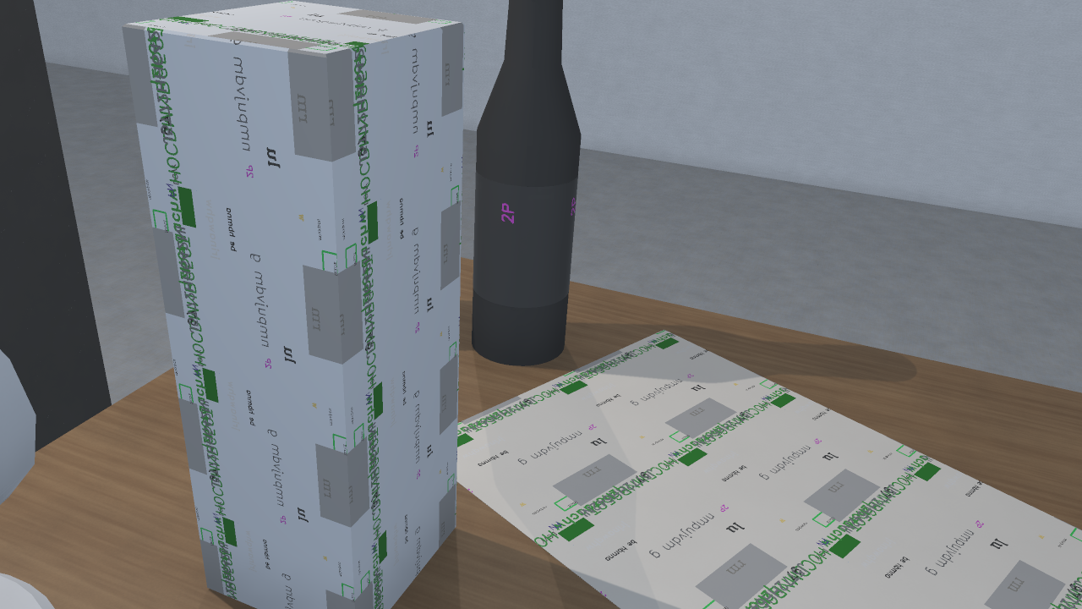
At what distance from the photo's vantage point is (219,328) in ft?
0.938

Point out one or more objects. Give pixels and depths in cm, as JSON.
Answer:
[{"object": "box", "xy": [309, 288], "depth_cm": 26.3}]

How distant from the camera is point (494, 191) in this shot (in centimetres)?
48.2

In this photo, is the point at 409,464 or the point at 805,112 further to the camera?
the point at 805,112

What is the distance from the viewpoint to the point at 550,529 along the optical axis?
39.4 centimetres

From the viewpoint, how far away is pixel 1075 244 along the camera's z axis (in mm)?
2556

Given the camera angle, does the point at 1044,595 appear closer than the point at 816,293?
Yes

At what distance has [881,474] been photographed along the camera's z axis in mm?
446

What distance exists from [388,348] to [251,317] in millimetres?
46

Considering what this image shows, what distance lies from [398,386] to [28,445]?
0.382 feet

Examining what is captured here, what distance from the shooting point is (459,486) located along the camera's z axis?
1.370 feet

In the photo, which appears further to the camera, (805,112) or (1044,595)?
(805,112)

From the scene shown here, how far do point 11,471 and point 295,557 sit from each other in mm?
101

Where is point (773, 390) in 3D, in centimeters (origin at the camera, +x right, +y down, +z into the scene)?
(14.0, 5.2, 51.6)

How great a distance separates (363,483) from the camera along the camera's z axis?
11.80 inches

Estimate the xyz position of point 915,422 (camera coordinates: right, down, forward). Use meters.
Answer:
(0.216, 0.068, 0.494)

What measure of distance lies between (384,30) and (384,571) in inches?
7.87

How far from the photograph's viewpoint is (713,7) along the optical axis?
282.7 cm
